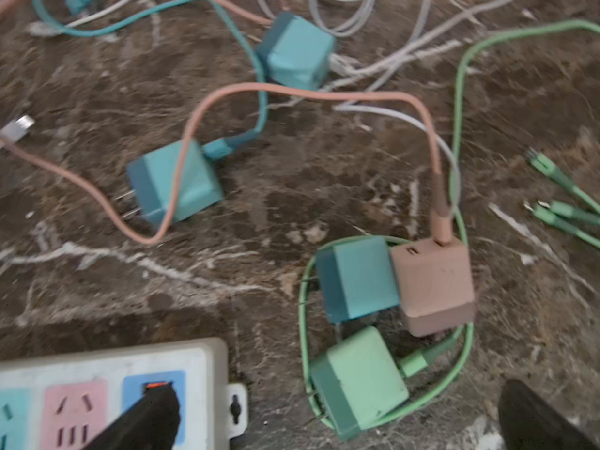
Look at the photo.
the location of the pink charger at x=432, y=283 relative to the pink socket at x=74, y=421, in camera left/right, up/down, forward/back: 19.2 cm to the right, 6.6 cm up and 1.2 cm forward
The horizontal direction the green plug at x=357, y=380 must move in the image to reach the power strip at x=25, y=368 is left.
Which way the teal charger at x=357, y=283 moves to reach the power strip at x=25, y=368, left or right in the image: left.
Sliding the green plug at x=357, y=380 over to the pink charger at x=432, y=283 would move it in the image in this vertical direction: up.
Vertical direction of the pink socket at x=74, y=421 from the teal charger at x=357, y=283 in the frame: down
